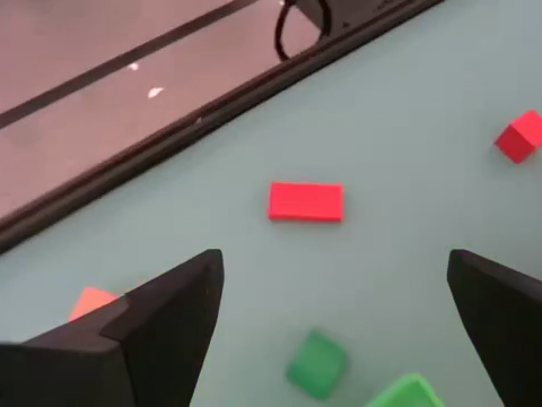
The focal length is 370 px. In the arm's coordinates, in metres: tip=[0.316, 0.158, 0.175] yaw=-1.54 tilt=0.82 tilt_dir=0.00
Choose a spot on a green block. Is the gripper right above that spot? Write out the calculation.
Green block: pixel (316, 367)
Spot straight below the gripper: (311, 339)
Error right in the image ≈ 0.002 m
Error up in the image ≈ -0.018 m
Image right, in the arm's axes = (cos(yaw), sin(yaw)) = (cos(-1.54), sin(-1.54)) = (0.031, -1.000)
Image up, in the arm's axes = (-sin(yaw), cos(yaw)) = (1.000, 0.031)
Move = error right × image right + error up × image up = 0.002 × (0.031, -1.000) + (-0.018) × (1.000, 0.031) = (-0.018, -0.003) m
New position = tip + move = (0.316, 0.158) + (-0.018, -0.003) = (0.298, 0.155) m
Length of the move = √((-0.018)² + (-0.003)²) = 0.018 m
Lined up (within 0.02 m)? 0.018 < 0.02, so yes
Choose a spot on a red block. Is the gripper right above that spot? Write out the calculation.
Red block: pixel (527, 133)
Spot straight below the gripper: (311, 339)
Error right in the image ≈ 0.185 m
Error up in the image ≈ 0.161 m
Image right, in the arm's axes = (cos(yaw), sin(yaw)) = (cos(-1.54), sin(-1.54)) = (0.031, -1.000)
Image up, in the arm's axes = (-sin(yaw), cos(yaw)) = (1.000, 0.031)
Move = error right × image right + error up × image up = 0.185 × (0.031, -1.000) + 0.161 × (1.000, 0.031) = (0.167, -0.180) m
New position = tip + move = (0.316, 0.158) + (0.167, -0.180) = (0.483, -0.022) m
Length of the move = √(0.167² + (-0.180)²) = 0.246 m
Lined up (within 0.02 m)? 0.246 ≥ 0.02, so no
